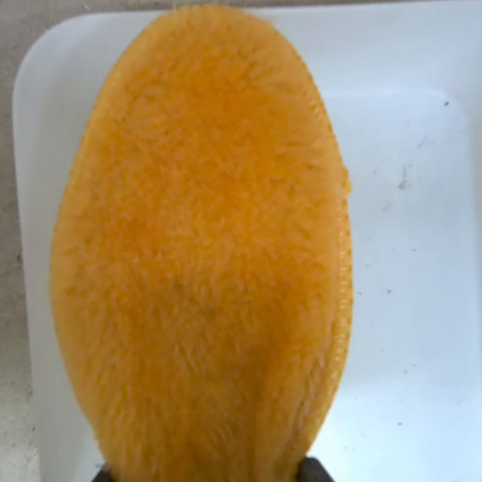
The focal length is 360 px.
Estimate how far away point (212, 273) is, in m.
0.086
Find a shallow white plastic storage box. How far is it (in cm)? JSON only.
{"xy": [459, 447], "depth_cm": 15.8}
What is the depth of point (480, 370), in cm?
15.8
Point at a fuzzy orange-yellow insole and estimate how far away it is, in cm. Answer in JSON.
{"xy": [204, 294], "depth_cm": 8.6}
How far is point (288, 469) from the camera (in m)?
0.082
